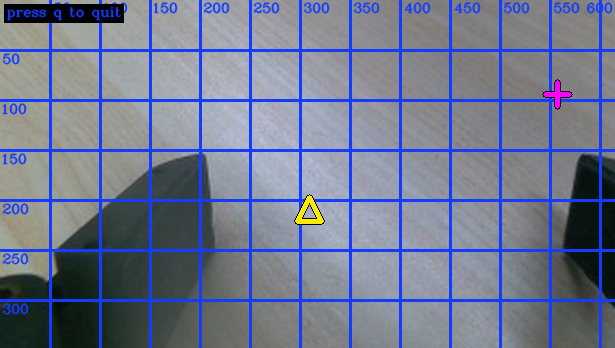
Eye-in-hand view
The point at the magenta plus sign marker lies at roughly 115 mm from the camera.
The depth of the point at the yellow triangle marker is 106 mm.
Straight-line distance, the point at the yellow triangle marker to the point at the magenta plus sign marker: 73 mm.
